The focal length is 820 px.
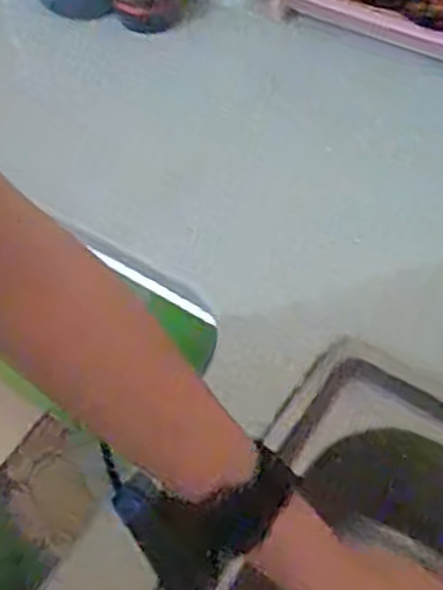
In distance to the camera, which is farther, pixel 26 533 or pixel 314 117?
pixel 314 117

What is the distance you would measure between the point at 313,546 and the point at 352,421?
25.7 centimetres

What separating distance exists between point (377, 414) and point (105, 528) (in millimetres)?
295

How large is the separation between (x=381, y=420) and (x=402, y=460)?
3.5 cm

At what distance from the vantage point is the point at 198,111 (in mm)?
1127

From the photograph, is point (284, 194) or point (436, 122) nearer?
point (436, 122)

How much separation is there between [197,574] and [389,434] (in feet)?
0.90

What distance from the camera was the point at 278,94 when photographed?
1062 mm

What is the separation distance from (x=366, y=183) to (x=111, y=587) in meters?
0.58

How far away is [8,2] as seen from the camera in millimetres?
1127

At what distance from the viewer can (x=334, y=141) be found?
3.450 feet

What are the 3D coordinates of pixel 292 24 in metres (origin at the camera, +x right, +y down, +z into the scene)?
(0.090, -0.341, 1.005)

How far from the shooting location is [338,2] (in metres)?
0.95

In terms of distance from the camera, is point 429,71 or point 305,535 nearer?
point 305,535

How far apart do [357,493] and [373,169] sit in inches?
18.81

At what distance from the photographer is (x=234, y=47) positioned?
1.06 metres

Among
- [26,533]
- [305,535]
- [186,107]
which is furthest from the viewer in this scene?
[186,107]

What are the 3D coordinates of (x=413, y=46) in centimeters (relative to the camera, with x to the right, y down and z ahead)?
(22.2, -28.8, 92.8)

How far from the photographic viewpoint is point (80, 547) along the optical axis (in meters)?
0.81

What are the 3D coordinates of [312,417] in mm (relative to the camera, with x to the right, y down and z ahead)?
(76, 101, 703)

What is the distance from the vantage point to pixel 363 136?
3.327 ft

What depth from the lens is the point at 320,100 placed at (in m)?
1.04

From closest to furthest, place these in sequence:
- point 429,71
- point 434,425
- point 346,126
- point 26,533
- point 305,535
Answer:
point 305,535 → point 434,425 → point 26,533 → point 429,71 → point 346,126
